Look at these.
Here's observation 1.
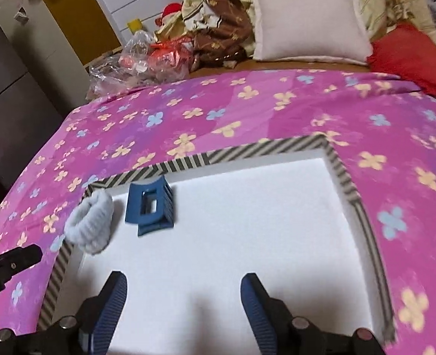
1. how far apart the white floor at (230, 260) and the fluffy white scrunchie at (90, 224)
That's roughly 16.2 cm.
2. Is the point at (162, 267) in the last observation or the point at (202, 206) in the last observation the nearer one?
Closer: the point at (162, 267) in the last observation
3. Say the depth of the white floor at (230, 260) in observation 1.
It's about 21.1 cm away.
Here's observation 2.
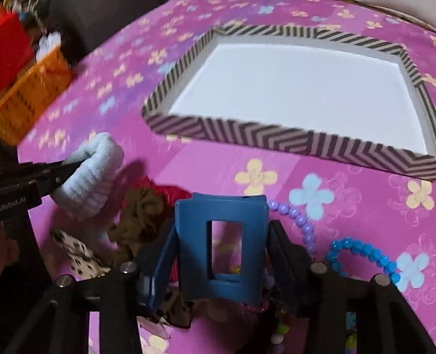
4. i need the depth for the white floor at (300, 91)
Somewhere near 24.6 cm.
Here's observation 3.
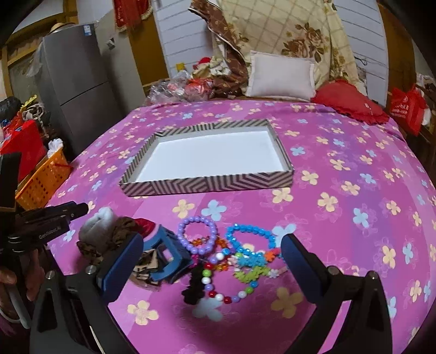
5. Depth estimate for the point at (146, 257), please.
Looks like 16.9 cm.
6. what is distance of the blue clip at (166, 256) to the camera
It's about 21.6 cm away.
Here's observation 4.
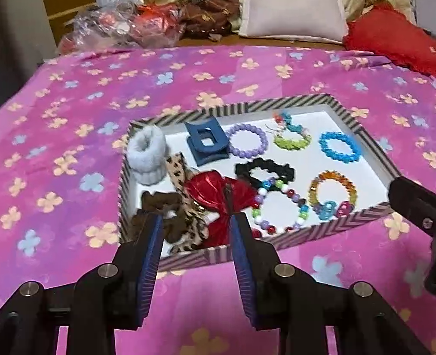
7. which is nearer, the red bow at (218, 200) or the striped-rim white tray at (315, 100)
The red bow is the nearer one.
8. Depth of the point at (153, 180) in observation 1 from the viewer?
Around 30.4 cm.
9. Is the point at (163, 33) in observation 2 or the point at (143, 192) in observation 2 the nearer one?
The point at (143, 192) in observation 2 is closer.
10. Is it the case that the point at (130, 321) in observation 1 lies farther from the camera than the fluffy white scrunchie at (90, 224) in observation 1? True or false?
false
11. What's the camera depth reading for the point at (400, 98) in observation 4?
The point at (400, 98) in observation 4 sits about 45.8 cm away.
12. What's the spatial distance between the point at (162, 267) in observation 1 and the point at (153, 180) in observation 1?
approx 12.6 cm
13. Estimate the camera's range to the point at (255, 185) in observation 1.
I'd say 27.0 cm.
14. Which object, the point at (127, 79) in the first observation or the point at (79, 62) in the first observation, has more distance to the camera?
I'd go with the point at (79, 62) in the first observation.
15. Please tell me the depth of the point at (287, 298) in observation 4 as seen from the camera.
Around 7.3 cm.
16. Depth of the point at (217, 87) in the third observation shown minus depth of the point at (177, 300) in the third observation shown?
by 70.9 cm
